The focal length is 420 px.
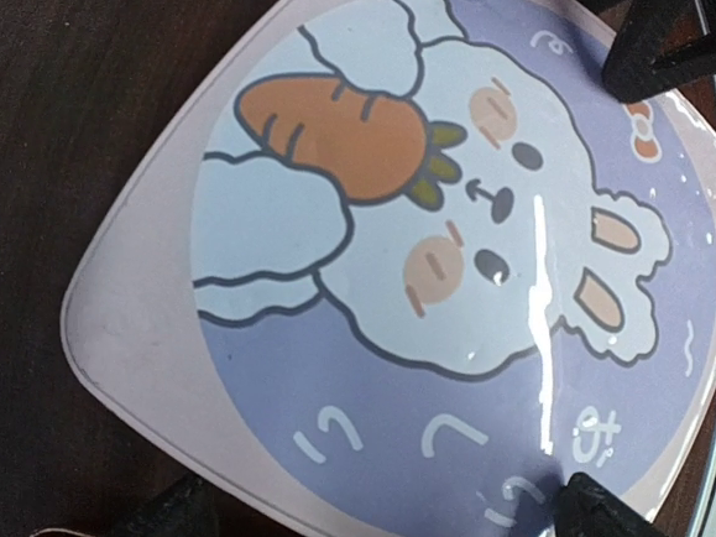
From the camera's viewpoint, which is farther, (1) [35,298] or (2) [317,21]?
(1) [35,298]

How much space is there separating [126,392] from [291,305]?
4.5 cm

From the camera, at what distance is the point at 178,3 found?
160 mm

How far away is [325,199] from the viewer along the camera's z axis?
0.092 m

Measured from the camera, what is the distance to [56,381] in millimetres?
135

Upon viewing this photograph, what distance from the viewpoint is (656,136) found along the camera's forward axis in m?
0.108

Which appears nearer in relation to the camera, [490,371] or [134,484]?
[490,371]

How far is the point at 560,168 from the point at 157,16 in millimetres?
184

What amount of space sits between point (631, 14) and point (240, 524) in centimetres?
22.2

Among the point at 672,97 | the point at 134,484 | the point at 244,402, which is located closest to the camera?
the point at 244,402

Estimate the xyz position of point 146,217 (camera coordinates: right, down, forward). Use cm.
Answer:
(-4.9, -1.2, 8.9)

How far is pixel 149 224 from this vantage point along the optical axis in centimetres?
8.8

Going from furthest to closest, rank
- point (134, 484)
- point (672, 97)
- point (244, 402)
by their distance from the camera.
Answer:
point (134, 484), point (672, 97), point (244, 402)

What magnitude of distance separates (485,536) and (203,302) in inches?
3.46

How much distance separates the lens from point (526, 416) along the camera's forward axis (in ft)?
0.294

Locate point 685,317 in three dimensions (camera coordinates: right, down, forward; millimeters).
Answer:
(102, 14, 101)

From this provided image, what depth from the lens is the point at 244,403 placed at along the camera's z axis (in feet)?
0.280

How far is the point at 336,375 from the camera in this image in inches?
3.44

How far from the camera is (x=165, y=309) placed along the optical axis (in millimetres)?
86

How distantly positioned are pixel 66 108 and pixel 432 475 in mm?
200

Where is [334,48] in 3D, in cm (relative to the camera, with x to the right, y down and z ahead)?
(-0.7, -5.6, 9.7)

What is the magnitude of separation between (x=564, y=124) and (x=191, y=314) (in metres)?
0.108
